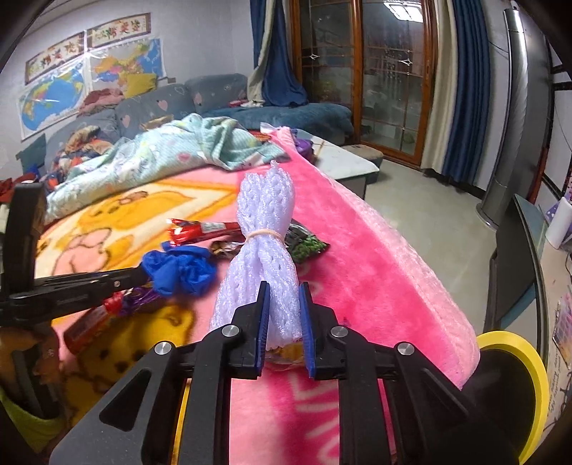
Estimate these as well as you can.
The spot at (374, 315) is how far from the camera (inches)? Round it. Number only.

7

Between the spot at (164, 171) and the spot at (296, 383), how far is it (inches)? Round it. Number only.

19

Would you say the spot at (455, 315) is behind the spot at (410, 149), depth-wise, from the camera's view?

no

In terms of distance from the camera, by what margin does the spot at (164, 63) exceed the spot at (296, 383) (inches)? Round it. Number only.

68

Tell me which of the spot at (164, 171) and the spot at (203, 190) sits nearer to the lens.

spot at (203, 190)

